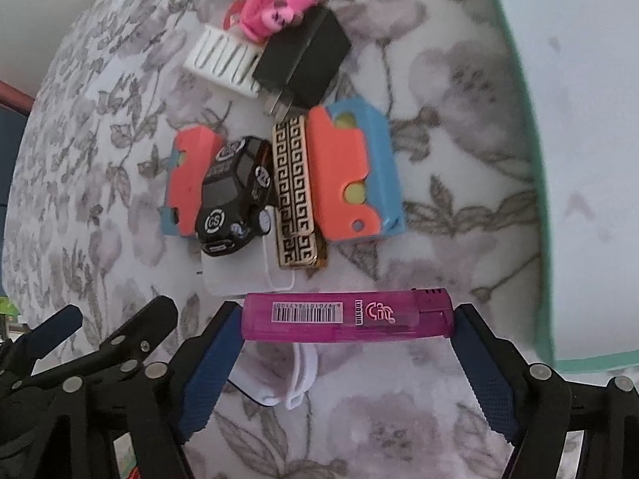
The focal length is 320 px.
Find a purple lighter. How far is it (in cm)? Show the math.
Location: (347, 316)
Edge pixels: (346, 293), (348, 342)
Size in the image = sqrt((348 - 346)^2 + (342 - 293)^2) = 49 px
Physical size ≈ 1.8 cm
Depth = focal length * physical size / size in the image = 320 * 1.8 / 49 = 11.8 cm
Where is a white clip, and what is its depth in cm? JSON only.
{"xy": [225, 61], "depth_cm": 15.6}
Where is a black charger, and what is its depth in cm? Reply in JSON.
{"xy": [303, 61], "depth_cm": 14.6}
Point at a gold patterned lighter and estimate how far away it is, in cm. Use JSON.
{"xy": [295, 191], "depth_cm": 15.5}
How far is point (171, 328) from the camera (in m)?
0.136
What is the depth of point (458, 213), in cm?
14.3
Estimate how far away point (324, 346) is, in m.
0.153
